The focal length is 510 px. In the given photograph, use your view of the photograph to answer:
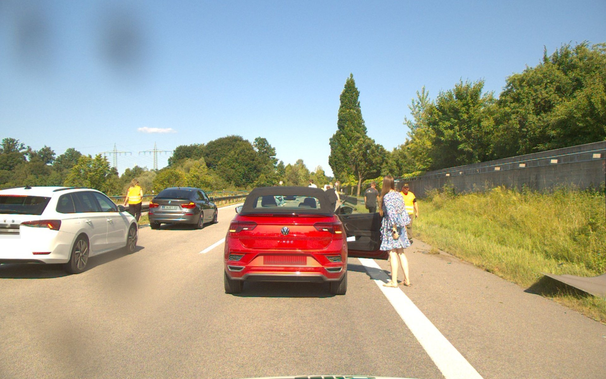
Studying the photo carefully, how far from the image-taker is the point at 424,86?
43.5 metres

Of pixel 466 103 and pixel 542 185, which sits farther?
pixel 466 103

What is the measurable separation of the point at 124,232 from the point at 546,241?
34.3 ft

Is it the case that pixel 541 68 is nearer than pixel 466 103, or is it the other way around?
pixel 541 68

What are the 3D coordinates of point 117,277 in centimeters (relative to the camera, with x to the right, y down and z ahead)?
(-324, 147, 867)

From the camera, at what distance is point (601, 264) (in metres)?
10.5

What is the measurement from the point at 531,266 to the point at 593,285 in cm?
133

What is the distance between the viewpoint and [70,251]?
8532mm

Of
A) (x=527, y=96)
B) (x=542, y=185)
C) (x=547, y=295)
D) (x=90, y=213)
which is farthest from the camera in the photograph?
(x=527, y=96)

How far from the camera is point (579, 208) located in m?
14.0

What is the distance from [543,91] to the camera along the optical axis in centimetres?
2071

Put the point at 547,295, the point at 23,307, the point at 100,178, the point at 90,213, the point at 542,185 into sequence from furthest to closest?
the point at 100,178 > the point at 542,185 > the point at 90,213 > the point at 547,295 > the point at 23,307

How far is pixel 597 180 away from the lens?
1516cm

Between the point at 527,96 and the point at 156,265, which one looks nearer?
the point at 156,265

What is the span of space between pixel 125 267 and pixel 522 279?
7.26 meters

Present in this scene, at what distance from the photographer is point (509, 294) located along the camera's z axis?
756cm

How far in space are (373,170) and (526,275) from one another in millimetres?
44767

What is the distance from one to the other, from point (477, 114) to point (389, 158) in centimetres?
2324

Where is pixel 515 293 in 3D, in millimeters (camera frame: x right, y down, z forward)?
(3140, 1540, 7709)

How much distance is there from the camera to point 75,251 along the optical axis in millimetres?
8837

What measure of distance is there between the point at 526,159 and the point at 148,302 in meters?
16.3

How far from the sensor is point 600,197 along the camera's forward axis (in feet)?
45.3

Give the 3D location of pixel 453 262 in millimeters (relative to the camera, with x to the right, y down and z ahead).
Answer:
(3119, 1547, 10917)
